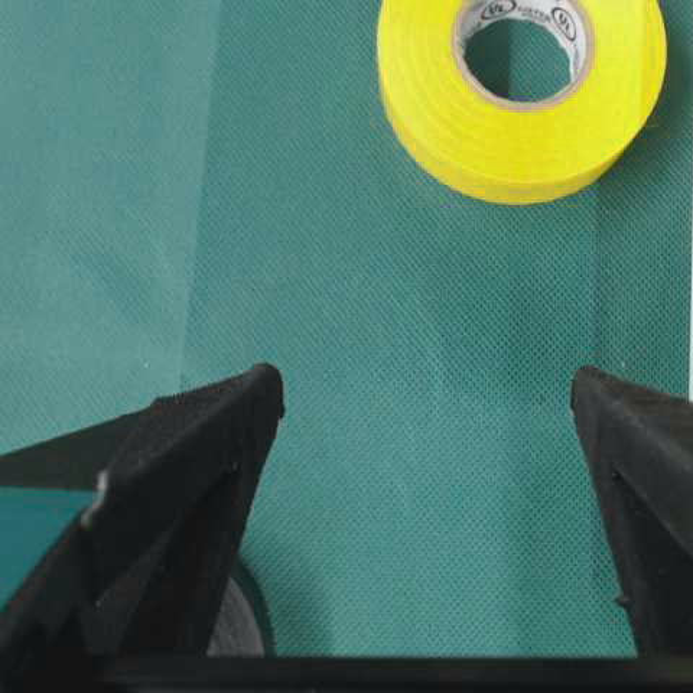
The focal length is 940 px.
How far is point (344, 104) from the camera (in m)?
0.254
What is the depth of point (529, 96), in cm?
25.7
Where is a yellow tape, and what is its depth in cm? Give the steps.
Location: (508, 152)
Endpoints: (384, 102), (656, 102)
Size in pixels = 656 - 384 = 272 px
Actual size: about 6.9 cm
Distance from the camera = focal length * actual size / size in pixels = 940 * 6.9 / 272 = 23.8 cm
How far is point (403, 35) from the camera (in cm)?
23.7
